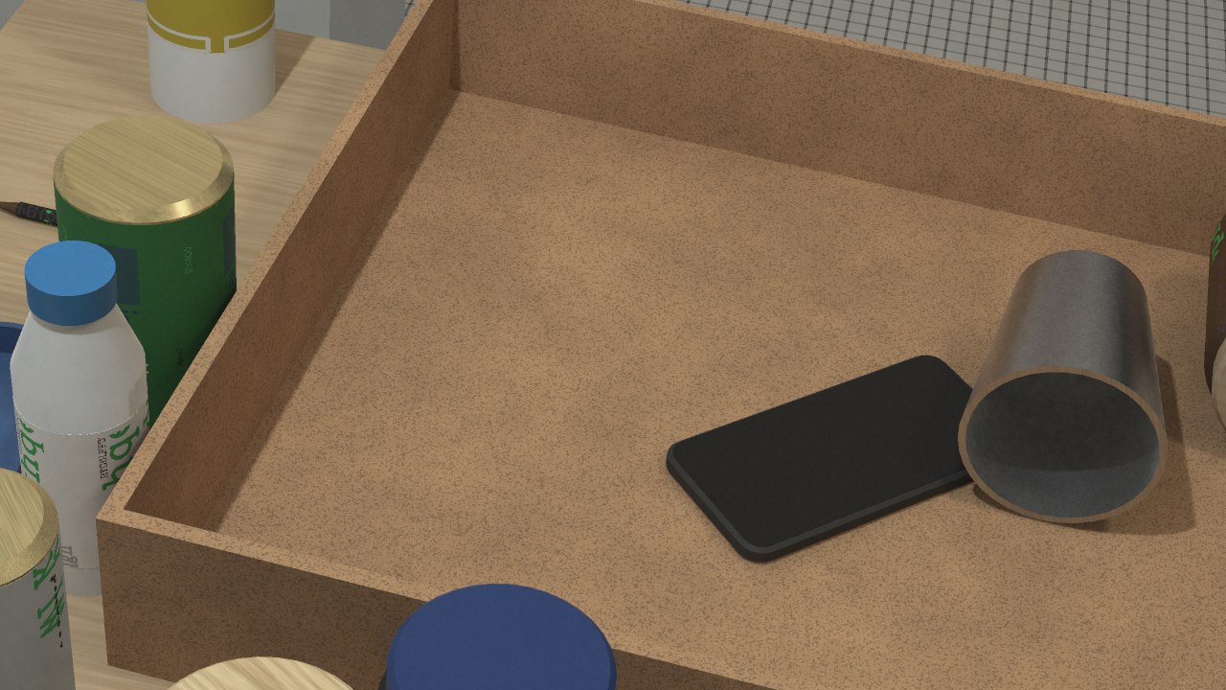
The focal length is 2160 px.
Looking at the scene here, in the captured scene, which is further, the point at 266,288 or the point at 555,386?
the point at 555,386

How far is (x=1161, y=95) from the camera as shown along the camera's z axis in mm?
2522

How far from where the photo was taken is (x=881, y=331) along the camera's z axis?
95.9 centimetres

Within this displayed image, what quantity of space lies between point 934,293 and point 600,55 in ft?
0.652

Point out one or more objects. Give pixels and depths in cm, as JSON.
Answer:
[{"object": "cup", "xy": [1068, 418], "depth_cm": 90.7}]

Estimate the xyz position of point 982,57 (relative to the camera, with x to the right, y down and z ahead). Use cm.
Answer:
(43.5, -33.8, 254.7)

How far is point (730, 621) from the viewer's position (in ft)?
2.684

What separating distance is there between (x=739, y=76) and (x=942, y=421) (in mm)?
214

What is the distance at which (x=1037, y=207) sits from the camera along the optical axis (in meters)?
1.030

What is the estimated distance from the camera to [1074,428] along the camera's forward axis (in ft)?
2.961

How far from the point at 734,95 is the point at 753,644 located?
0.321 metres

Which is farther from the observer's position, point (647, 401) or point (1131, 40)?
point (1131, 40)

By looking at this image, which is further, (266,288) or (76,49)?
(76,49)

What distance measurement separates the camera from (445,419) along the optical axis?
2.913 feet

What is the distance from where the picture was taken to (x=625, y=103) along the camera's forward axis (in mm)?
1050

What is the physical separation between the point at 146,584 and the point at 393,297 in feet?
0.769

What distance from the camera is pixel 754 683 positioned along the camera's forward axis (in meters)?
0.701

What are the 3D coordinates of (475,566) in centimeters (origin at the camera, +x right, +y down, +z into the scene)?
(-5.3, 8.5, 82.7)
